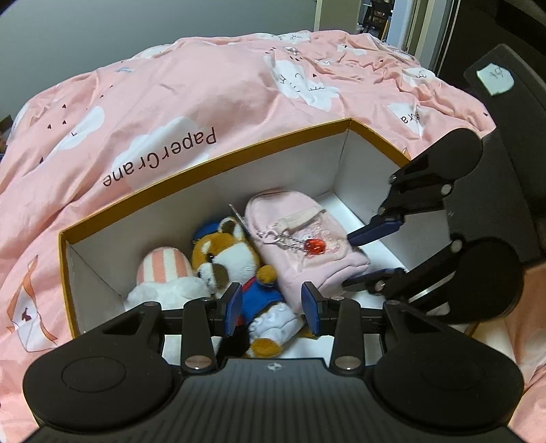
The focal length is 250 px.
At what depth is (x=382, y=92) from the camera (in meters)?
0.52

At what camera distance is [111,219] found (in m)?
0.16

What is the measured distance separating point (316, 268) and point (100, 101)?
0.48 metres

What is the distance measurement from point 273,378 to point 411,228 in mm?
240

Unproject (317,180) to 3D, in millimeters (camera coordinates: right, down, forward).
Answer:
(51, -56, 294)

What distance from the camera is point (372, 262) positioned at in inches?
10.59

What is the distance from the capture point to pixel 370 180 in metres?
0.27

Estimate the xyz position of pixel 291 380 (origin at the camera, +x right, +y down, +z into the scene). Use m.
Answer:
(0.004, 0.037, 0.054)

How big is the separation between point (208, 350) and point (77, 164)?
0.36 metres

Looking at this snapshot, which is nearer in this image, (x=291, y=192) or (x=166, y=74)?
(x=291, y=192)

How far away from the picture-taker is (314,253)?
0.22 metres

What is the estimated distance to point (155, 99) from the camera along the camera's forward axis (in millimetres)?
323

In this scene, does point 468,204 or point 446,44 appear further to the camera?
point 446,44

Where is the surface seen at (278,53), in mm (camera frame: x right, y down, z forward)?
(12, -412, 499)

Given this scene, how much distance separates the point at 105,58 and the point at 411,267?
186.1cm

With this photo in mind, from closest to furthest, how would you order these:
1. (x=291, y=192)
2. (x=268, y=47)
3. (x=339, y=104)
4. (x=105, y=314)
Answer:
(x=105, y=314), (x=291, y=192), (x=339, y=104), (x=268, y=47)

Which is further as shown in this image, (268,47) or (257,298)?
(268,47)

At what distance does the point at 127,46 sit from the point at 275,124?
1.57m

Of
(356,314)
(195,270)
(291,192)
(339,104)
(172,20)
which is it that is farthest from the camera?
(172,20)

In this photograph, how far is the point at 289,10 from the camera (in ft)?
4.40

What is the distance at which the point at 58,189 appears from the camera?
0.25 m

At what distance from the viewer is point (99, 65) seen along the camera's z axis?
3.564 ft

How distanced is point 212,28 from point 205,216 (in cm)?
175.9
